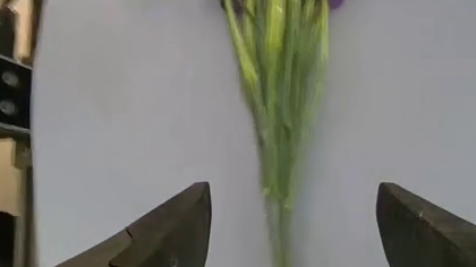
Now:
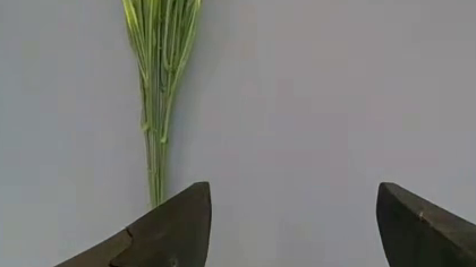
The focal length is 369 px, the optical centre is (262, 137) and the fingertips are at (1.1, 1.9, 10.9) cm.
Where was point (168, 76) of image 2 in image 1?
[288, 133]
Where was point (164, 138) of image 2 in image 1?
[289, 204]
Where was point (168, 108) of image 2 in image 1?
[291, 170]
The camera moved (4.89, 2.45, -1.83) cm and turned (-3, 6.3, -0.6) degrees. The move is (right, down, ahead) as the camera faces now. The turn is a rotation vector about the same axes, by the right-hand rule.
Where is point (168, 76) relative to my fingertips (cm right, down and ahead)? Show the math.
In image 1: (288, 133)
Lens distortion: small
Without the rotation = (288, 133) rotated by (3, -6.3, 0.6) degrees = (248, 114)
Shift in x = 248 - 168 = 80 px
Pixels from centre = 248 - 262 = -14 px
Depth = (focal length × move right - pixels from centre × move ahead) / shift = (369 × 4.89 - (-14) × (-1.83)) / 80 = (1804.41 - 25.62) / 80 = 1778.79 / 80 = 22.2 cm
Right of the camera = (x - centre x) × depth / focal length = (168 - 262) × 22.2 / 369 = -5.7 cm
Down from the camera = (y - centre y) × depth / focal length = (76 - 137) × 22.2 / 369 = -3.7 cm
Offset = (right, down, depth) - fingertips = (-5.7, -3.7, 22.2) - (1.1, 1.9, 10.9) = (-6.8, -5.6, 11.3) cm
Between the fingers? no
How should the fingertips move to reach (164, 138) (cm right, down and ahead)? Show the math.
In image 1: (289, 204)
Lens distortion: small
Without the rotation = (289, 204) rotated by (3, -6.3, 0.6) degrees = (248, 184)
Shift in x = 248 - 164 = 84 px
Pixels from centre = 248 - 262 = -14 px
Depth = (focal length × move right - pixels from centre × move ahead) / shift = (369 × 4.89 - (-14) × (-1.83)) / 84 = (1804.41 - 25.62) / 84 = 1778.79 / 84 = 21.2 cm
Right of the camera = (x - centre x) × depth / focal length = (164 - 262) × 21.2 / 369 = -5.6 cm
Down from the camera = (y - centre y) × depth / focal length = (138 - 137) × 21.2 / 369 = 0.1 cm
Offset = (right, down, depth) - fingertips = (-5.6, 0.1, 21.2) - (1.1, 1.9, 10.9) = (-6.7, -1.8, 10.3) cm
Between the fingers? no
